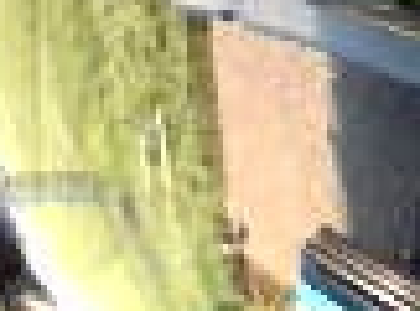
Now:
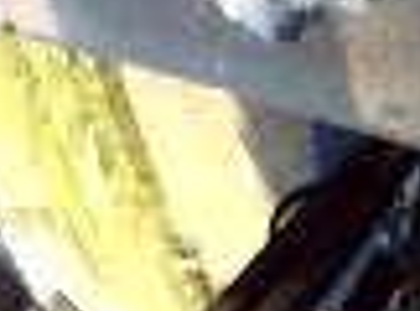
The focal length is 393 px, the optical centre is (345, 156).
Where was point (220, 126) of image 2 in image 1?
[307, 124]
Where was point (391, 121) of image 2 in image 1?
out of view
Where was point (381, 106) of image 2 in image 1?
out of view
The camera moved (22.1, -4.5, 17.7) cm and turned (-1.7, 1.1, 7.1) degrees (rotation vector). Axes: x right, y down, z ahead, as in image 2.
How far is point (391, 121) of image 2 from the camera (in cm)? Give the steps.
Match in image 1: out of view, so can't triangulate
Estimated depth ≈ 20.5 cm
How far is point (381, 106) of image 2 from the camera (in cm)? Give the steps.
Match in image 1: out of view, so can't triangulate
Estimated depth ≈ 20.2 cm
